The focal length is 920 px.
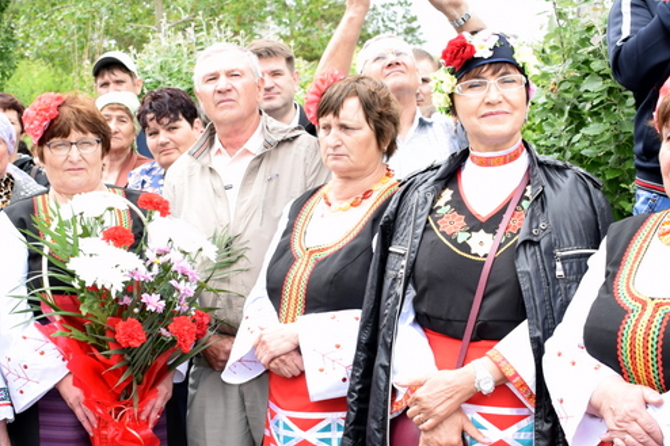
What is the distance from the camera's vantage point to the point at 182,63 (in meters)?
10.0

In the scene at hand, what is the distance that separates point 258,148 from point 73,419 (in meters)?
1.44

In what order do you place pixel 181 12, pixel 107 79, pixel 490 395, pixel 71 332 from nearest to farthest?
pixel 490 395, pixel 71 332, pixel 107 79, pixel 181 12

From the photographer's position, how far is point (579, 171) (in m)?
3.04

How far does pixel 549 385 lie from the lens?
104 inches

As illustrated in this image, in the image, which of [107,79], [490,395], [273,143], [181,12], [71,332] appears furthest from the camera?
[181,12]

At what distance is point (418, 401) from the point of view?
2837 mm

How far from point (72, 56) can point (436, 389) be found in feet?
66.7

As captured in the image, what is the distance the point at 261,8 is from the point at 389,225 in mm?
18469

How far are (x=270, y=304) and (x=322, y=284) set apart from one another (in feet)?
0.99

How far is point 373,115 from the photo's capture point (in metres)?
3.50

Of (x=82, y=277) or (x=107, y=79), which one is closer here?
(x=82, y=277)

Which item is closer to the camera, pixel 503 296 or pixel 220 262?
pixel 503 296

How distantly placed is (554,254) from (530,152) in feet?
1.38

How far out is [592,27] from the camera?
13.0 ft

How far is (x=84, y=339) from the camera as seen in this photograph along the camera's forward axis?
3352 mm

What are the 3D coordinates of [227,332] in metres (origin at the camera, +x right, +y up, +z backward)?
(-0.46, -0.47, -3.91)

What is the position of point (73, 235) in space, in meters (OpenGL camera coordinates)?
(-0.96, -0.04, -3.36)

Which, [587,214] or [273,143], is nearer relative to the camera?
[587,214]

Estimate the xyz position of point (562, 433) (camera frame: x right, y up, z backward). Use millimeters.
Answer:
(681, -630, -2752)

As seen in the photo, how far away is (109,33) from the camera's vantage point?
2427 cm

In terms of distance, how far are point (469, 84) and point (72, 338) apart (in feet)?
5.65

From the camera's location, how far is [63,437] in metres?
3.58
